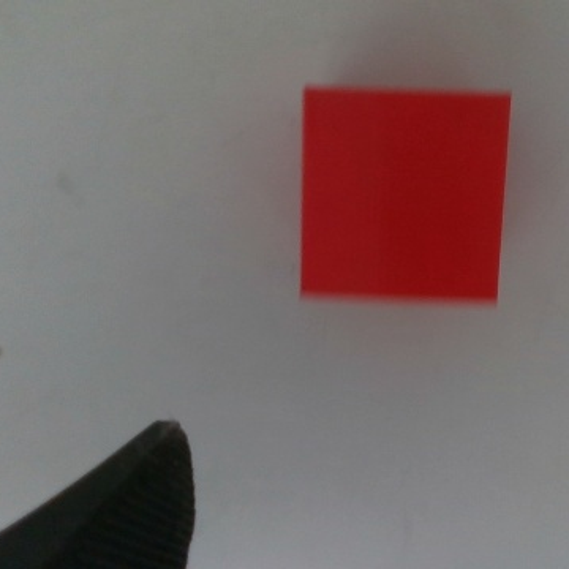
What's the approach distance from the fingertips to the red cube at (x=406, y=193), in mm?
69
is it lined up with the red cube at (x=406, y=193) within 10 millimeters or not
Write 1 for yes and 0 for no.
0
